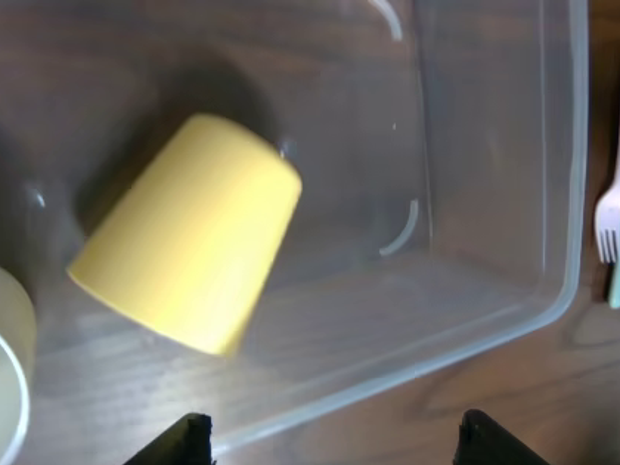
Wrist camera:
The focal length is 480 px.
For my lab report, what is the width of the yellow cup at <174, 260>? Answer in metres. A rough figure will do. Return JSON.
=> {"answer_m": 0.06}
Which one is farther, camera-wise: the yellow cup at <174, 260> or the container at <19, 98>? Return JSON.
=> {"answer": "container"}
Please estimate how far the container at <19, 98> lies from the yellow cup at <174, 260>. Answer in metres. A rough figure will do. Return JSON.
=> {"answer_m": 0.11}
